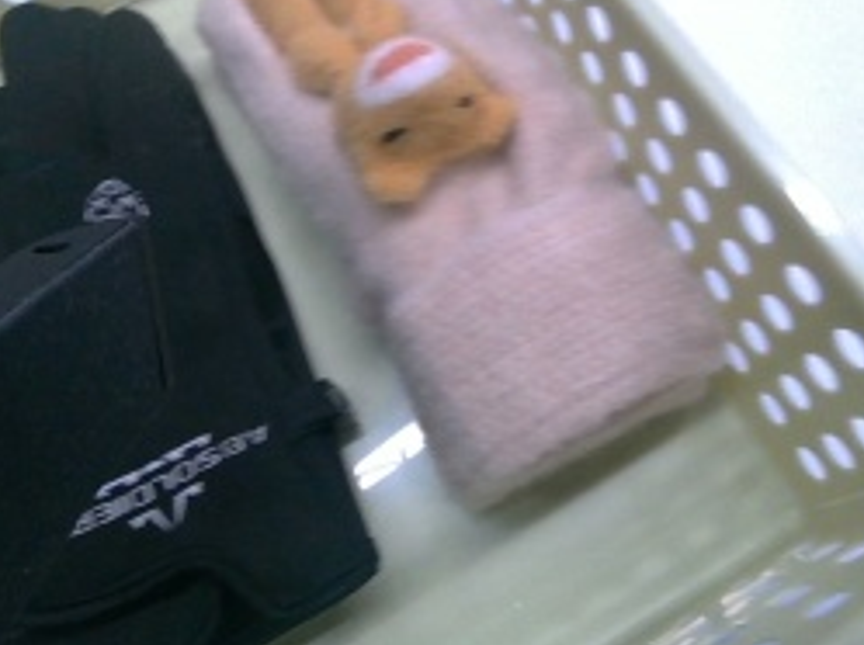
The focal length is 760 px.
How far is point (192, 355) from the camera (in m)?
0.19
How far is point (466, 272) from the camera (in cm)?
17.8
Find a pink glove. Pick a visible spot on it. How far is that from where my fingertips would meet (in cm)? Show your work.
Where the fingertips would meet: pixel (522, 231), depth: about 10.8 cm
Pink glove: pixel (532, 293), depth: about 17.4 cm
Forward = object depth - fingertip depth = 17.4 - 10.8 = 6.6 cm
Right of the fingertips: about 0.5 cm
Down from the fingertips: about 1.1 cm
Straight-line distance = sqrt(forward^2 + right^2 + down^2) = sqrt(6.6^2 + 0.5^2 + 1.1^2) = 6.7 cm
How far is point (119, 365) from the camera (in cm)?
8.3
